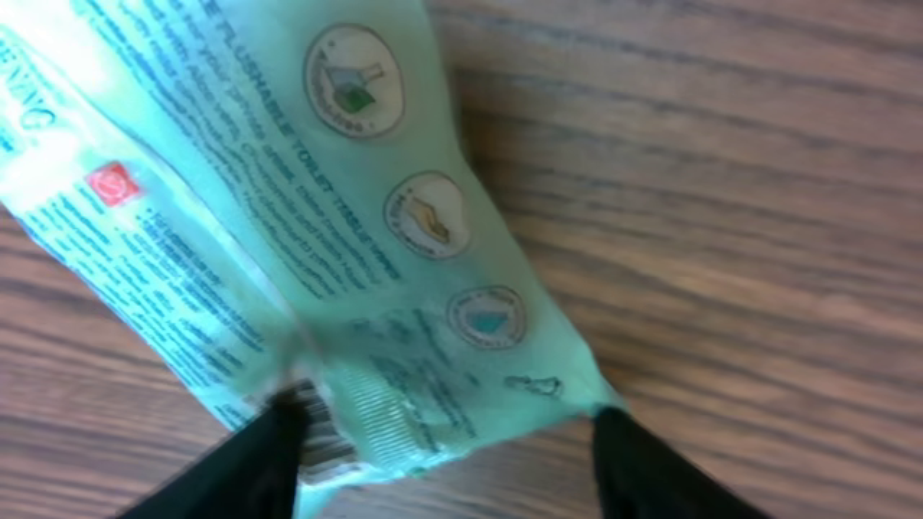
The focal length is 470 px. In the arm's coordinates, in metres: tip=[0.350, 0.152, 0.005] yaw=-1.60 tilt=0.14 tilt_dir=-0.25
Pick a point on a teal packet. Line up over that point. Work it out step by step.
Teal packet: pixel (238, 179)
Going straight down, the gripper lands at: (456, 428)
Offset right in the picture ≈ -0.034 m
Offset up in the picture ≈ 0.051 m
Picture right, in the arm's axes = (cos(yaw), sin(yaw)) = (cos(-1.60), sin(-1.60)) = (-0.029, -1.000)
Picture up, in the arm's axes = (-sin(yaw), cos(yaw)) = (1.000, -0.029)
Move = offset right × picture right + offset up × picture up = -0.034 × (-0.029, -1.000) + 0.051 × (1.000, -0.029) = (0.052, 0.033) m
Goal = tip + move = (0.350, 0.152) + (0.052, 0.033) = (0.402, 0.185) m
Length of the move = √(0.052² + 0.033²) = 0.062 m
Already lined up (within 0.02 m)? 0.062 ≥ 0.02, so no
